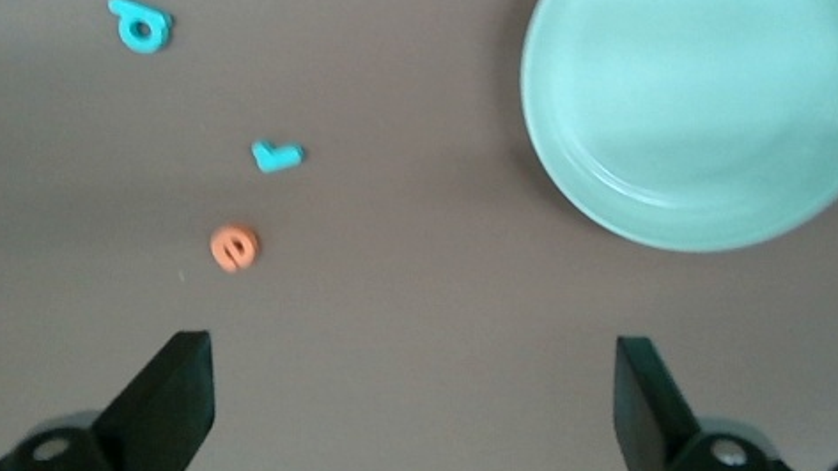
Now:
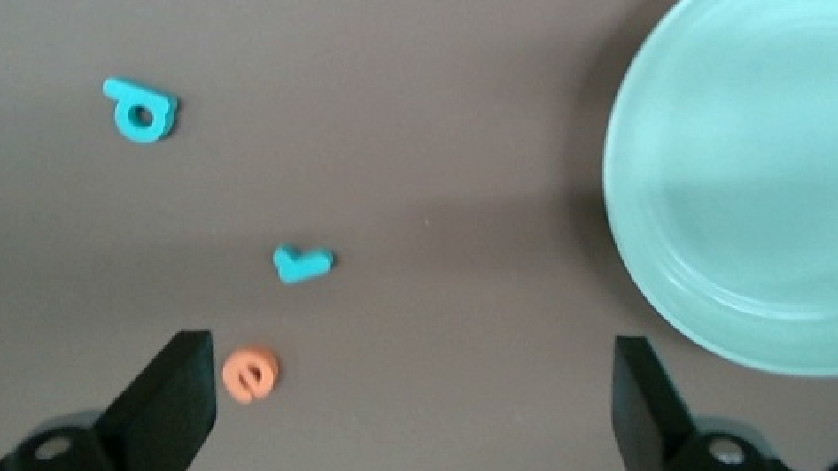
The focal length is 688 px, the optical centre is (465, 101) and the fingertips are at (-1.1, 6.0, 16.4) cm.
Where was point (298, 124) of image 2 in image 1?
[273, 39]
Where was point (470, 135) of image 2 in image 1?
[416, 52]
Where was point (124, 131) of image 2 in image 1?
[127, 43]
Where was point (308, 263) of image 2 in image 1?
[282, 156]
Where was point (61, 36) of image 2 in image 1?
out of view
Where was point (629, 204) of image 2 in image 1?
[545, 114]
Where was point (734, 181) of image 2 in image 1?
[633, 96]
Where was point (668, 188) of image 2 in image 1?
[578, 101]
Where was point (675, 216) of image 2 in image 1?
[584, 123]
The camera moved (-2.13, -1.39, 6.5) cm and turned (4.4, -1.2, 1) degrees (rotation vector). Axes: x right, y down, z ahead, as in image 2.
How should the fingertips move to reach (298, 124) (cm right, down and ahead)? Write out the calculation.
Same point in image 1: (273, 39)
Lens distortion: small
Without the rotation = (273, 39) rotated by (-4.4, 1.2, -1) degrees = (289, 95)
Parallax in y = 95 - 124 = -29 px
Pixels from centre = 95 - 101 = -6 px
Depth = (focal length · move down - pixels from centre · move ahead) / parallax = (688 · (-1.39) - (-6) · 6.5) / (-29) = (-956.32 - (-39)) / (-29) = -917.32 / (-29) = 31.6 cm
Right of the camera = (x - centre x) · depth / focal length = (298 - 465) · 31.6 / 688 = -7.7 cm
Down from the camera = (y - centre y) · depth / focal length = (124 - 101) · 31.6 / 688 = 1.1 cm
From the fingertips = (right, down, depth) - fingertips = (-7.7, 1.1, 31.6) - (-1.1, 6.0, 16.4) = (-6.6, -4.9, 15.2) cm
Between the fingers? no
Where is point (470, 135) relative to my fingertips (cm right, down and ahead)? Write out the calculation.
Same point in image 1: (416, 52)
Lens distortion: small
Without the rotation = (416, 52) rotated by (-4.4, 1.2, -1) degrees = (430, 106)
Parallax in x = 430 - 470 = -40 px
Pixels from centre = 430 - 465 = -35 px
Depth = (focal length · move right - pixels from centre · move ahead) / parallax = (688 · (-2.13) - (-35) · 6.5) / (-40) = (-1465.44 - (-227.5)) / (-40) = -1237.94 / (-40) = 30.9 cm
Right of the camera = (x - centre x) · depth / focal length = (470 - 465) · 30.9 / 688 = 0.2 cm
Down from the camera = (y - centre y) · depth / focal length = (135 - 101) · 30.9 / 688 = 1.5 cm
From the fingertips = (right, down, depth) - fingertips = (0.2, 1.5, 30.9) - (-1.1, 6.0, 16.4) = (1.3, -4.5, 14.5) cm
Between the fingers? no
